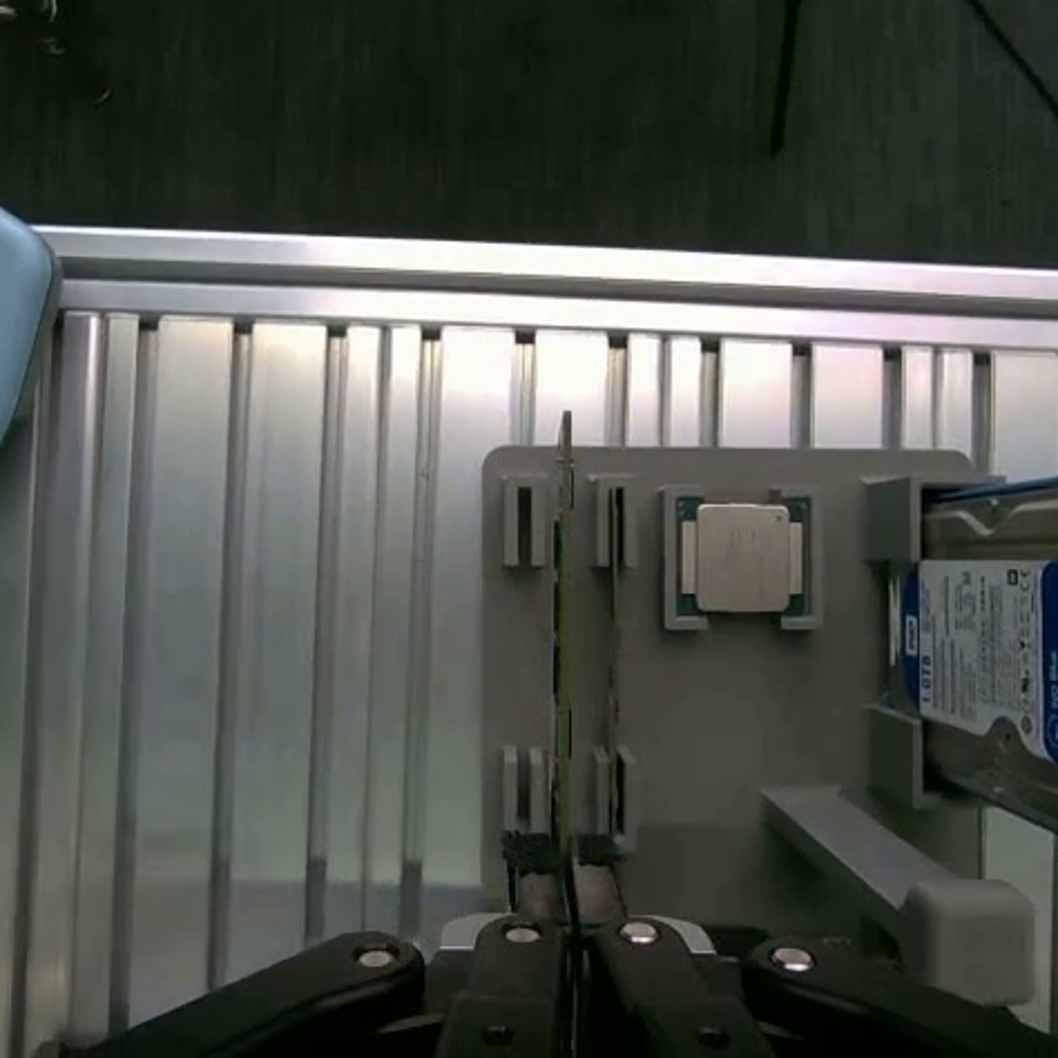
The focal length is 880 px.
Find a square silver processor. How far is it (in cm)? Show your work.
Position in the image: (739, 539)
Edges: (743, 505), (743, 612)
Size in pixels = 612 - 505 = 107 px
Real size: about 4.3 cm
Distance = focal length * real size / size in pixels = 880 * 4.3 / 107 = 35.4 cm
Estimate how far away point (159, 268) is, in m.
0.37
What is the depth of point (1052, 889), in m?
0.38
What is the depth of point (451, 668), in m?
0.37
